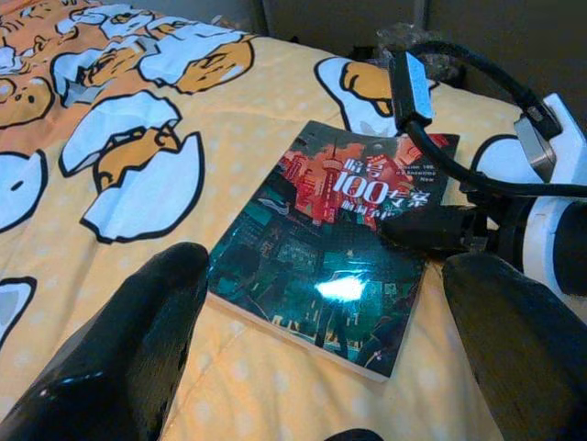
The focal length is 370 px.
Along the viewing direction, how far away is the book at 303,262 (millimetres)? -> 260 mm.
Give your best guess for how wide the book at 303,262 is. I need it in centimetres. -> 14.3 cm.
